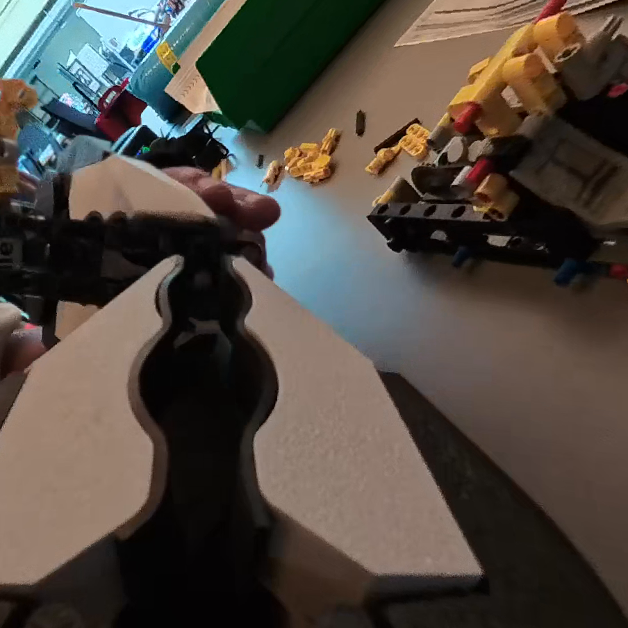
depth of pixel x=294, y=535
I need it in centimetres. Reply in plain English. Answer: Pixel x=294, y=535 sits 7 cm from the camera.
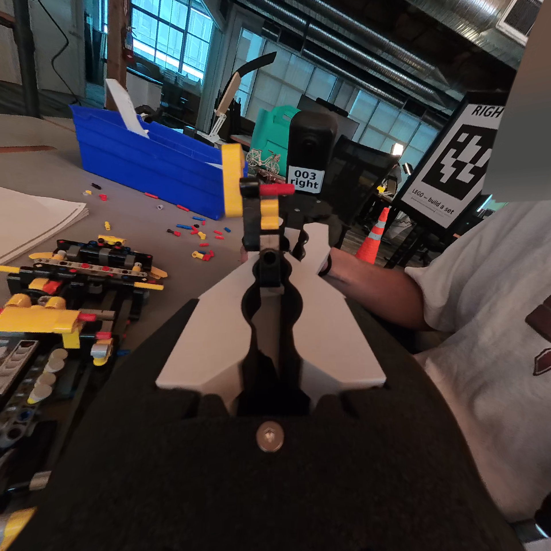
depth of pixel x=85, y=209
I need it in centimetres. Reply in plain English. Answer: Pixel x=85, y=209 sits 32 cm from the camera.
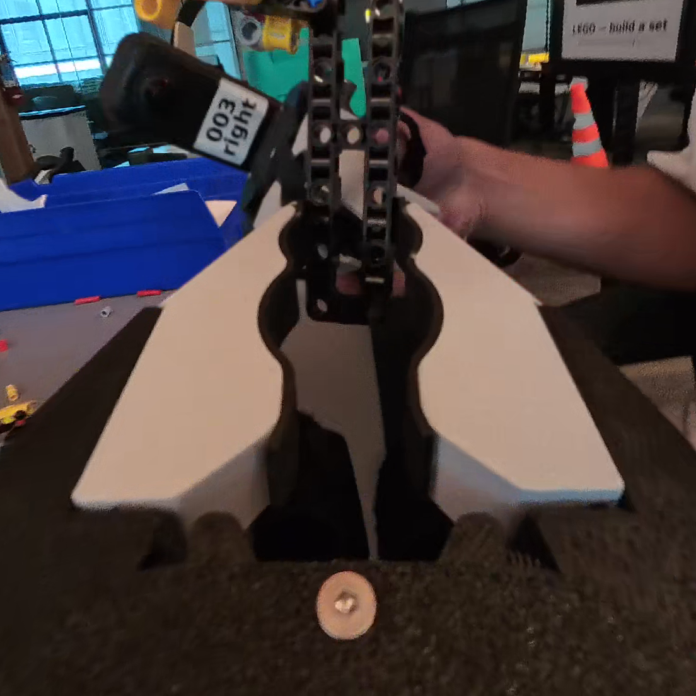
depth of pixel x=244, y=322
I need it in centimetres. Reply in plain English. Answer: Pixel x=244, y=322 sits 9 cm from the camera.
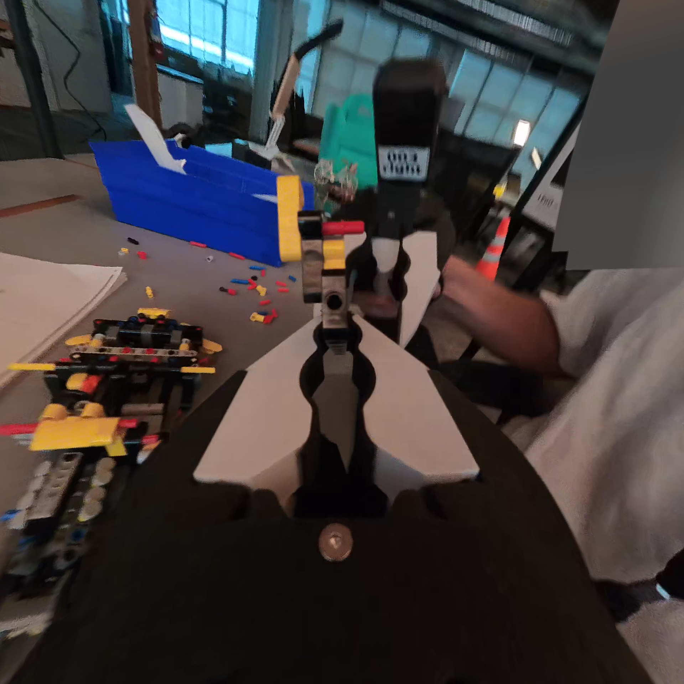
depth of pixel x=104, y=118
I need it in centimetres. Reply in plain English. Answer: Pixel x=104, y=118 sits 398 cm from the camera.
